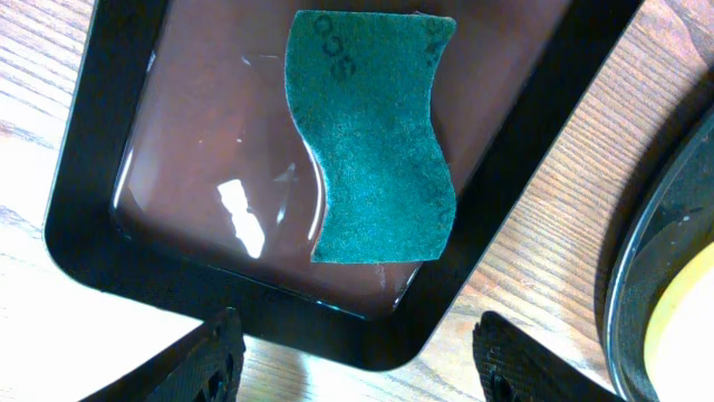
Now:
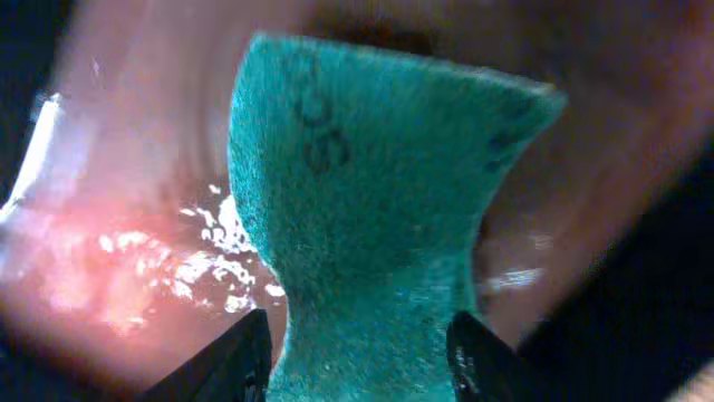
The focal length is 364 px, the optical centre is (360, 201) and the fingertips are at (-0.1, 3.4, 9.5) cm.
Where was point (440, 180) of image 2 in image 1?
[403, 75]
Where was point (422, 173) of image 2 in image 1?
[393, 72]
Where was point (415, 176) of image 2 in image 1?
[390, 75]
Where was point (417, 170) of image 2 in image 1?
[390, 71]
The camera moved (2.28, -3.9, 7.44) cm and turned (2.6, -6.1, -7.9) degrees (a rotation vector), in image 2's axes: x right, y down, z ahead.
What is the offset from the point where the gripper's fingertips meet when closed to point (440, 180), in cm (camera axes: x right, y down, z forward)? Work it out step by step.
In image 1: (403, 75)
Lens distortion: small
Corrected for the turn = (403, 75) rotated by (-2.6, 6.1, 7.9) degrees = (458, 101)
Parallax in y = 101 - 180 = -79 px
Pixels from centre = 101 - 201 = -100 px
Depth = (focal length * move down - pixels from centre * move ahead) / parallax = (364 * (-3.9) - (-100) * 7.44) / (-79) = (-1419.6 - (-744)) / (-79) = -675.6 / (-79) = 8.6 cm
Right of the camera = (x - centre x) * depth / focal length = (440 - 360) * 8.6 / 364 = 1.9 cm
Down from the camera = (y - centre y) * depth / focal length = (180 - 201) * 8.6 / 364 = -0.5 cm
Offset = (right, down, depth) - fingertips = (1.9, -0.5, 8.6) - (-0.1, 3.4, 9.5) = (2.0, -3.9, -0.9) cm
Would the fingertips close on that exact spot? no
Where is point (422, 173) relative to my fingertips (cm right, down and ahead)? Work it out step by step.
In image 1: (393, 72)
Lens distortion: small
Corrected for the turn = (393, 72) rotated by (-2.6, 6.1, 7.9) degrees = (448, 97)
Parallax in y = 97 - 173 = -76 px
Pixels from centre = 97 - 201 = -104 px
Depth = (focal length * move down - pixels from centre * move ahead) / parallax = (364 * (-3.9) - (-104) * 7.44) / (-76) = (-1419.6 - (-773.76)) / (-76) = -645.84 / (-76) = 8.5 cm
Right of the camera = (x - centre x) * depth / focal length = (422 - 360) * 8.5 / 364 = 1.4 cm
Down from the camera = (y - centre y) * depth / focal length = (173 - 201) * 8.5 / 364 = -0.7 cm
Offset = (right, down, depth) - fingertips = (1.4, -0.7, 8.5) - (-0.1, 3.4, 9.5) = (1.5, -4.1, -1.0) cm
Would the fingertips close on that exact spot? no
